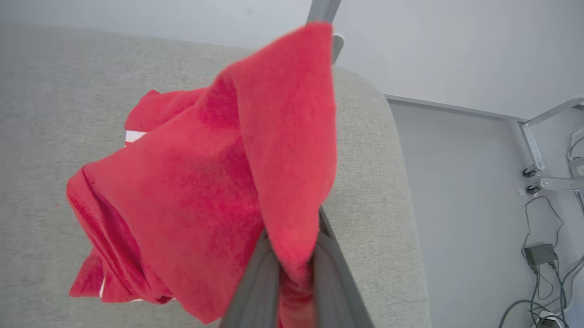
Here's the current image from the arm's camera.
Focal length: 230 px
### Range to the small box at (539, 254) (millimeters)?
911 millimeters.

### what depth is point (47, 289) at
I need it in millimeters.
172 millimeters.

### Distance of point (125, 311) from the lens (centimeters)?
18.1 centimeters.

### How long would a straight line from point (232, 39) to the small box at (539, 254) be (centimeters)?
139.9 centimeters.

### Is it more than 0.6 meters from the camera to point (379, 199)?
No.

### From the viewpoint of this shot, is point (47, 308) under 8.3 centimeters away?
No.

